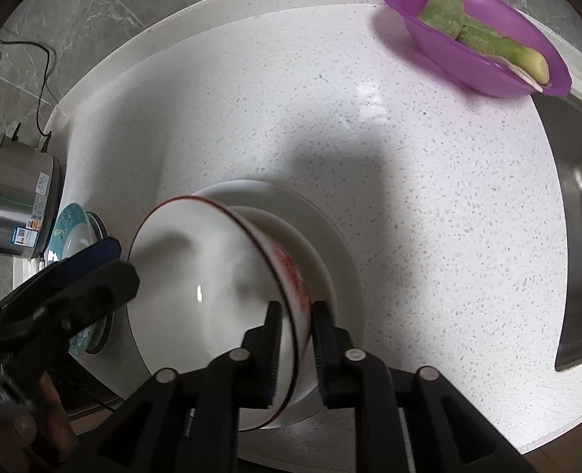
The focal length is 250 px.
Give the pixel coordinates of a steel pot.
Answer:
(16,210)

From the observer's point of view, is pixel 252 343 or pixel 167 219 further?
pixel 167 219

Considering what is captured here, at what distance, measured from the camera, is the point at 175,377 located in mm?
62

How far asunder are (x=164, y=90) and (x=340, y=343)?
365mm

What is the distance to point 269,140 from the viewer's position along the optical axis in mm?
206

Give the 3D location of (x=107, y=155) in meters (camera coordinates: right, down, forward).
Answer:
(-0.279, -0.126, 0.280)

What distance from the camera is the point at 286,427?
163 mm

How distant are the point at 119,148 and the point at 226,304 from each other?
289mm

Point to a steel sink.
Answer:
(575,249)

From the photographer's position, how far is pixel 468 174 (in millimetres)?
158

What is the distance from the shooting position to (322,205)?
185 millimetres

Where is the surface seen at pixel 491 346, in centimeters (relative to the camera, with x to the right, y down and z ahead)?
(16.2, 8.7, 13.3)

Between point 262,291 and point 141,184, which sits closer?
point 262,291

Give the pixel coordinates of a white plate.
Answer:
(337,254)

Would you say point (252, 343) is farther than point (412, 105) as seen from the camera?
No

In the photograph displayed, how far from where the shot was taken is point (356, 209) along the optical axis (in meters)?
0.178

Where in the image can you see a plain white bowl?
(314, 257)

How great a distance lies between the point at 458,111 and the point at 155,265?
0.280 m

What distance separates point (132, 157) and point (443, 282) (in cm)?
36.3

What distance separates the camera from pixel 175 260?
0.146 metres

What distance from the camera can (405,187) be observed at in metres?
0.171
